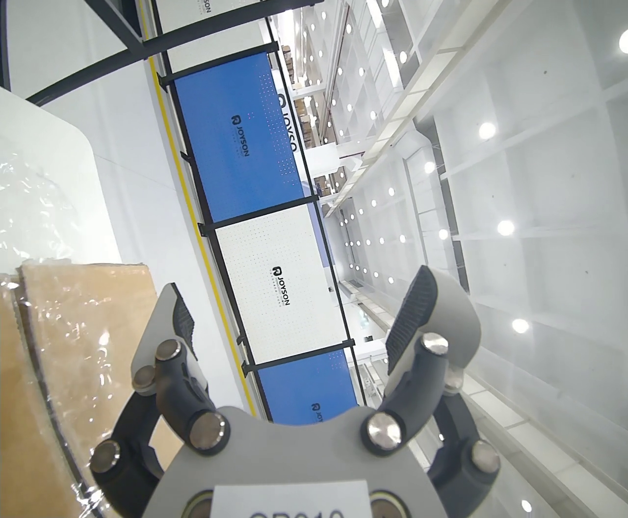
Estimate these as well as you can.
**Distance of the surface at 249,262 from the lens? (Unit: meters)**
2.31

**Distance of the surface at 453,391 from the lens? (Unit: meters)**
0.08

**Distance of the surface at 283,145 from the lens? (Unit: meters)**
2.24

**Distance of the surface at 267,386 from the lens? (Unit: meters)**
2.37

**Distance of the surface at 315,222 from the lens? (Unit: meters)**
2.28

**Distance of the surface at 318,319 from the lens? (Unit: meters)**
2.33

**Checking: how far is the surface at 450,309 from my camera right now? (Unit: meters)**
0.08

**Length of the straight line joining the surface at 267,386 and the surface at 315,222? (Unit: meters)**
1.68

